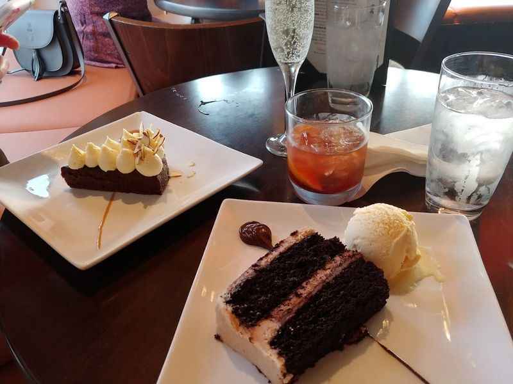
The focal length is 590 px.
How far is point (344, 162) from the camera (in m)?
0.510
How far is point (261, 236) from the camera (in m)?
0.481
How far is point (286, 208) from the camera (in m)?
0.504
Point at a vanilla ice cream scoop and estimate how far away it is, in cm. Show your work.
Position in the image: (383, 237)
Edge pixels: (353, 214), (416, 262)
Size in the image = sqrt((416 - 353)**2 + (262 - 214)**2) = 79 px
True size ~ 6.1 cm
Depth = focal length * true size / size in the image = 590 * 6.1 / 79 = 45.6 cm
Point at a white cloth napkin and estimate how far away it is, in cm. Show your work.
Position in the image: (395, 155)
Edge pixels: (352, 199), (430, 132)
Size in the image = sqrt((430 - 352)**2 + (199 - 132)**2) = 103 px
True size ~ 9.6 cm
Depth = focal length * true size / size in the image = 590 * 9.6 / 103 = 55.0 cm
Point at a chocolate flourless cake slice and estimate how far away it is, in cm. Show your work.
Position in the image: (117, 180)
Edge pixels: (61, 175), (167, 183)
Size in the image = sqrt((167 - 61)**2 + (183 - 175)**2) = 106 px
True size ~ 10.2 cm
Depth = focal length * true size / size in the image = 590 * 10.2 / 106 = 56.8 cm
